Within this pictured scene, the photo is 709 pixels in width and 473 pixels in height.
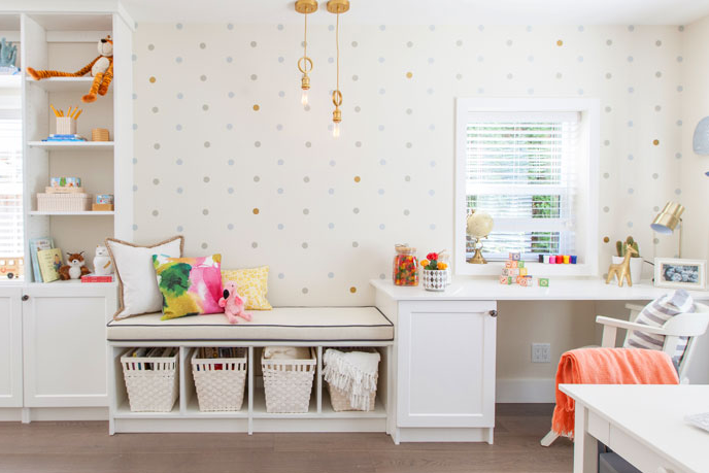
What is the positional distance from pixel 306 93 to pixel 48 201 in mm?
1679

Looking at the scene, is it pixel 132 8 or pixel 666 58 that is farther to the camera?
pixel 666 58

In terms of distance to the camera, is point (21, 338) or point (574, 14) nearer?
point (21, 338)

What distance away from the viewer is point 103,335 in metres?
2.60

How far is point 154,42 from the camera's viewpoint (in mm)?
2841

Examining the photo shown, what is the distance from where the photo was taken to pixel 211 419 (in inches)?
102

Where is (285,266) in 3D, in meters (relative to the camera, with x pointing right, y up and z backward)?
(-0.46, -0.19, -3.07)

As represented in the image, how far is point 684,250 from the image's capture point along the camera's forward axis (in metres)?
3.37

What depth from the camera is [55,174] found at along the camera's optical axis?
2795 mm

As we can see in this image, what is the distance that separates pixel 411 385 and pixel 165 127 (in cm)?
215

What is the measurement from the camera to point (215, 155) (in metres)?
2.95

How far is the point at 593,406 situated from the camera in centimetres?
139

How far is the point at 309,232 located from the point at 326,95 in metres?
0.90

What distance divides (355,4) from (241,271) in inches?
68.7

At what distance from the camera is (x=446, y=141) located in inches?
125

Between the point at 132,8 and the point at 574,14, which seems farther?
the point at 574,14

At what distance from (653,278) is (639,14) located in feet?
5.35

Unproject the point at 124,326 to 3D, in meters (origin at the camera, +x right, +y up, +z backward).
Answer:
(-1.27, -0.49, -2.45)

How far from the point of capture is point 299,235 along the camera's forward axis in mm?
3067

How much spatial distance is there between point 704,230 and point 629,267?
56cm

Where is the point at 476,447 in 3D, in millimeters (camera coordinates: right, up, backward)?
(627, -1117, -2658)
